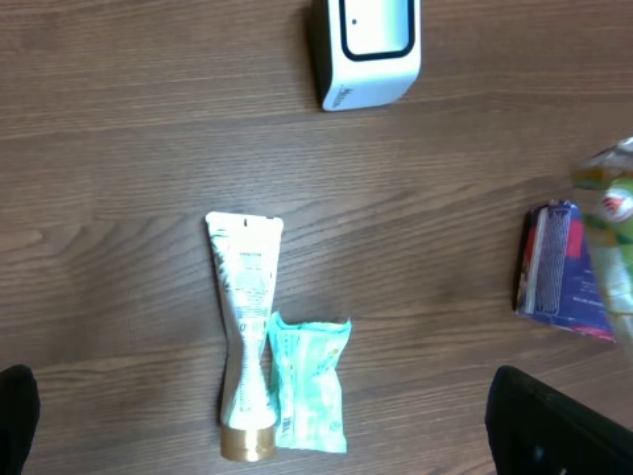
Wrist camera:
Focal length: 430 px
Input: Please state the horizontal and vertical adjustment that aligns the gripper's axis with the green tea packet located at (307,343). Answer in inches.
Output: right: 1.9in, down: 7.2in
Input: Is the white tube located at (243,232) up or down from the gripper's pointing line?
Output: down
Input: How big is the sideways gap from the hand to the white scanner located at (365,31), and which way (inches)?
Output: right: 3.9in
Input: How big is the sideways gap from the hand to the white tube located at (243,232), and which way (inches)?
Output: left: 0.4in
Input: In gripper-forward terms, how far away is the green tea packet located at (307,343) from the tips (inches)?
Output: about 9.3in
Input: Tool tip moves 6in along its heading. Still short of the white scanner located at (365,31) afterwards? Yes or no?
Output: yes
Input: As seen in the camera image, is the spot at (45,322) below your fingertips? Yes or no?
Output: no
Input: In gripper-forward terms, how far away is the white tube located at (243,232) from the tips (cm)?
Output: about 28.2cm
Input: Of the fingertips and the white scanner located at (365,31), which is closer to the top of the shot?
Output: the white scanner located at (365,31)
